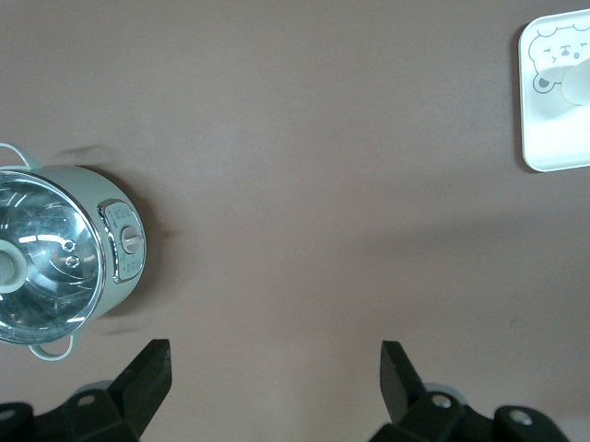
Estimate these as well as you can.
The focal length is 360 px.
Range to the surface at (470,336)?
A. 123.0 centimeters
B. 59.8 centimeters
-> B
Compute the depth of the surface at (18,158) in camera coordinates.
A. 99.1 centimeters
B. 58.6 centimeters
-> B
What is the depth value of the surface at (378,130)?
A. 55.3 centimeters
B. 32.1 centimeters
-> A
